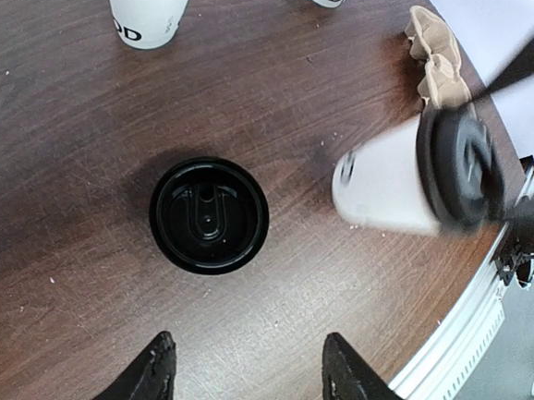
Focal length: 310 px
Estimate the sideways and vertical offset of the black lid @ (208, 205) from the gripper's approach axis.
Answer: 3.3 centimetres to the left and 2.6 centimetres down.
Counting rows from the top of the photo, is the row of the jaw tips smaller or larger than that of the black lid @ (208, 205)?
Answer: Larger.
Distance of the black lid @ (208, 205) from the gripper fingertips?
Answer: Approx. 15.7 centimetres.
